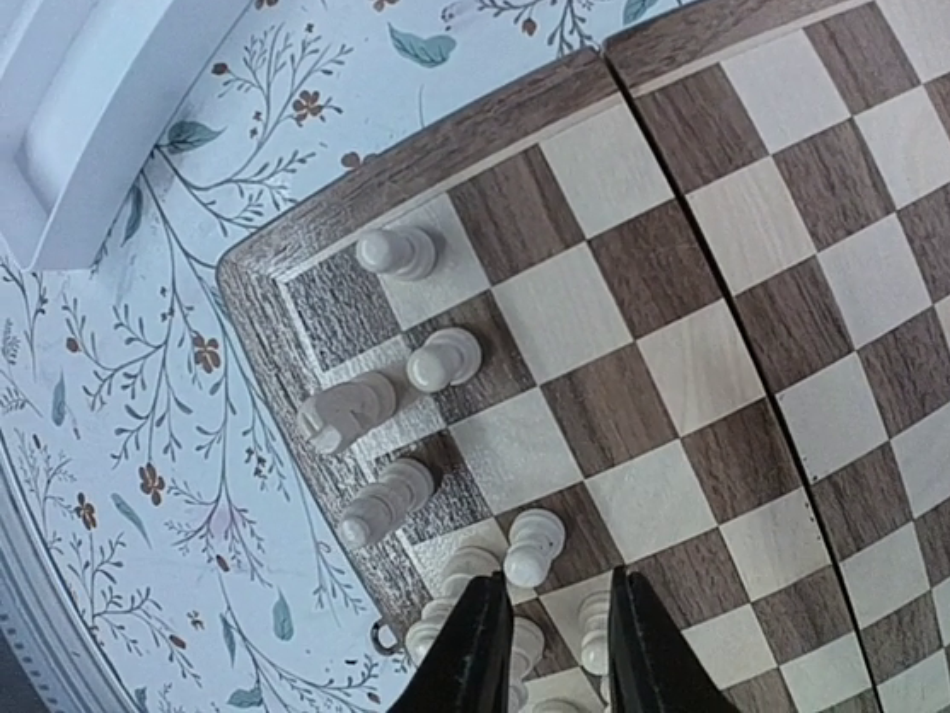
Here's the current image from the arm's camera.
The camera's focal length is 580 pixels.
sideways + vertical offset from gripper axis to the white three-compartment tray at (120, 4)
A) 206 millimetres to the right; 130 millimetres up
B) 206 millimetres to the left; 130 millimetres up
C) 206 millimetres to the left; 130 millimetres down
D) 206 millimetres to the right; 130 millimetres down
B)
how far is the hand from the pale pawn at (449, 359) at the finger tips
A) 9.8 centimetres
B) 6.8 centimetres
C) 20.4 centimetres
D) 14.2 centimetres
B)
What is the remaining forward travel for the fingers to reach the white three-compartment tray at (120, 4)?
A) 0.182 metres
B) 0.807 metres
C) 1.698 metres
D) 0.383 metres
A)
